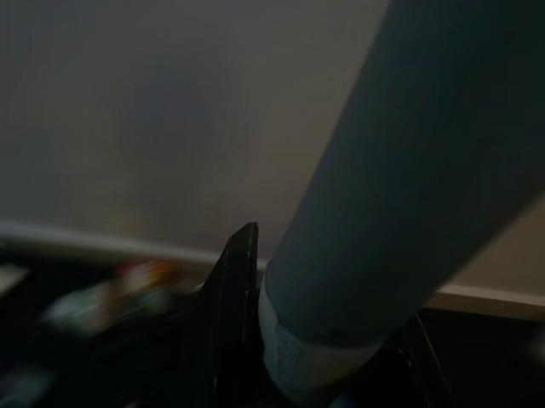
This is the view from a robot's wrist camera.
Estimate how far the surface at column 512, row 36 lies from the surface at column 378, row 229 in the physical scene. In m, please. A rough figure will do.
0.03
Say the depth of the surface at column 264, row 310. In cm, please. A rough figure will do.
6
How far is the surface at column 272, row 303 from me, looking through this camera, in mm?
61
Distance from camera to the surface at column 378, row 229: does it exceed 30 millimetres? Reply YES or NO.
YES
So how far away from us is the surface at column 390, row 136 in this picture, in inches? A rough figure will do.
2
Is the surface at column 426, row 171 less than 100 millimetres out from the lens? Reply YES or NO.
YES
